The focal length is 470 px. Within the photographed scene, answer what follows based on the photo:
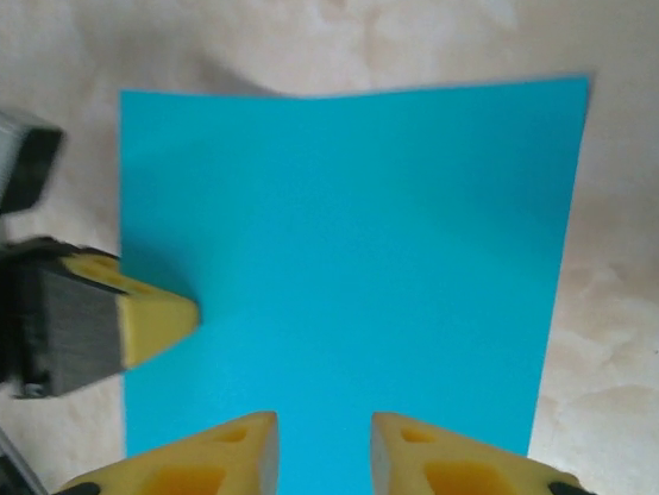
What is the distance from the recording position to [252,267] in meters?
0.214

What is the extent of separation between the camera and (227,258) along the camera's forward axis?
21.8 cm

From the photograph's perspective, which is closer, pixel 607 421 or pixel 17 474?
pixel 607 421

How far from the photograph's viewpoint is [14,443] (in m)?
0.477

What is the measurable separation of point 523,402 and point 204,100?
0.580 ft

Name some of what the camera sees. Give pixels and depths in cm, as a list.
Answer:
- sheet (346, 242): 18.6 cm

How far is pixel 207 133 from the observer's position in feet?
0.700

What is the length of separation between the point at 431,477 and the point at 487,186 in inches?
4.05

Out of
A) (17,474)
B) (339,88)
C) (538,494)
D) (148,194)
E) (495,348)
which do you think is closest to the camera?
(538,494)

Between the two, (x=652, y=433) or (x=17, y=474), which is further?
(x=17, y=474)

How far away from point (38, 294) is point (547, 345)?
0.200 m

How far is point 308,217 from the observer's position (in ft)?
0.647

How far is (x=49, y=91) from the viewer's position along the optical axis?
1.243 feet

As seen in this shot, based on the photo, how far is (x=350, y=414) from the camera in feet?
0.614

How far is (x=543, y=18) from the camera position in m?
0.138

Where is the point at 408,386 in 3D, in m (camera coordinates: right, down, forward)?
(0.029, 0.051, 0.170)

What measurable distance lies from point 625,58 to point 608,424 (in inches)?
3.93

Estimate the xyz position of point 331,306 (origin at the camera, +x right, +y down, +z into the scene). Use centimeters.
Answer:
(0.1, 2.4, 19.1)
